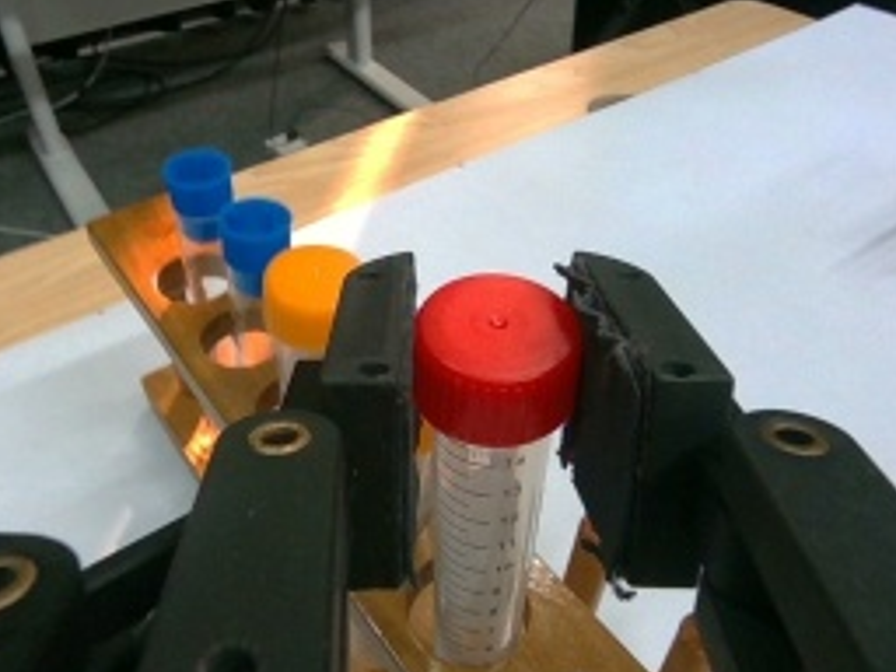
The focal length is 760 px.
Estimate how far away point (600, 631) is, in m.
0.140
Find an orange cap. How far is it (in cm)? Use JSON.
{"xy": [309, 267], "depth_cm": 15.1}
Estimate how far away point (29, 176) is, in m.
1.562
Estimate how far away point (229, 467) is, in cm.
6.6
